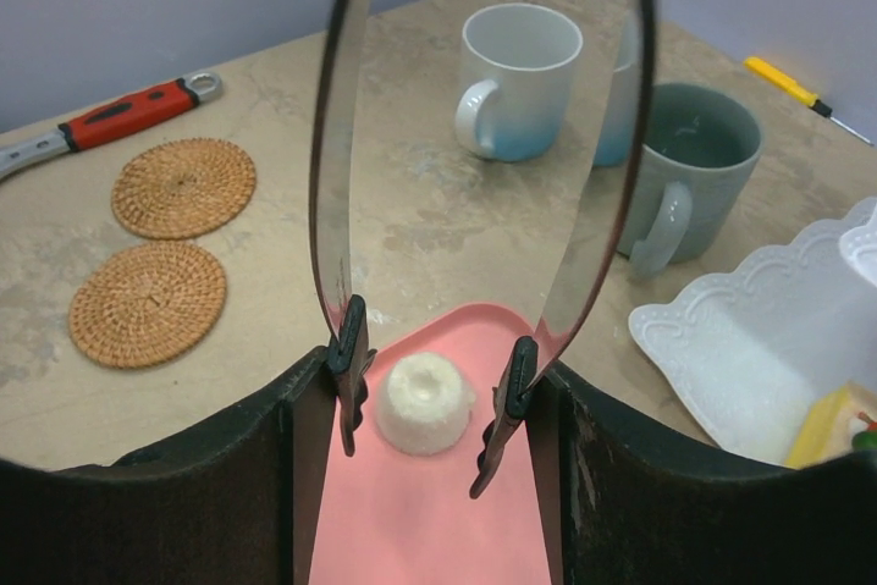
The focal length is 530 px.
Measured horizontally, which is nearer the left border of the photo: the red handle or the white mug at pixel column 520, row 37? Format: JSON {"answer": "the red handle"}
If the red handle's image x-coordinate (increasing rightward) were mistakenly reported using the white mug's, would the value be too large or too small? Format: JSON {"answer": "too large"}
